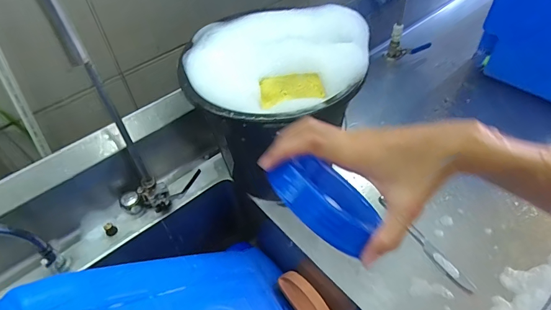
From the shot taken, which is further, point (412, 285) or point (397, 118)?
point (397, 118)

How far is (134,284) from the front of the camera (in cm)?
46.6

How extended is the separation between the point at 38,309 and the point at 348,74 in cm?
48.5

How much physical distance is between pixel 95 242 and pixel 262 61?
46.4 cm

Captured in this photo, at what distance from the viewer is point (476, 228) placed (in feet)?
2.327

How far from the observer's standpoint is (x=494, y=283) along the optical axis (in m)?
0.643

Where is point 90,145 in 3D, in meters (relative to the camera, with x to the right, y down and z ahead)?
(-0.339, -0.018, 0.697)

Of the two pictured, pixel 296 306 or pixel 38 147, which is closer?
pixel 296 306

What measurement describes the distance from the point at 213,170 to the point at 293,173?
0.547m

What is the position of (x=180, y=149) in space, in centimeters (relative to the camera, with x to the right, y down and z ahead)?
(-22.0, -1.4, 87.4)

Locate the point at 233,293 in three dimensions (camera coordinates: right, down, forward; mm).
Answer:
(-63, 209, 571)

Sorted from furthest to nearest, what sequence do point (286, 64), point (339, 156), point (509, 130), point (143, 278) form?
point (509, 130) → point (286, 64) → point (143, 278) → point (339, 156)

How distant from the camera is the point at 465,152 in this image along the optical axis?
0.291m

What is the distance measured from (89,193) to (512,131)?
98.1cm

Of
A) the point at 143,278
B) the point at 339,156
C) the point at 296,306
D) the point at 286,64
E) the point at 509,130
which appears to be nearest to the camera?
the point at 339,156

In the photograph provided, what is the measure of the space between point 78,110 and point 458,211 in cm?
84.9

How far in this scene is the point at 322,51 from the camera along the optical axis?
0.607 metres

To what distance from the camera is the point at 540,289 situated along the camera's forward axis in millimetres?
634

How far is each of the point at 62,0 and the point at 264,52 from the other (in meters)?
0.412

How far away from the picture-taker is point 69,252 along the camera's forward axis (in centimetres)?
71.1

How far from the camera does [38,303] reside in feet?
1.258

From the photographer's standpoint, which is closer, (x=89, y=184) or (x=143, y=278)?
(x=143, y=278)

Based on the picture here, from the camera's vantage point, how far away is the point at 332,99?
0.547 m
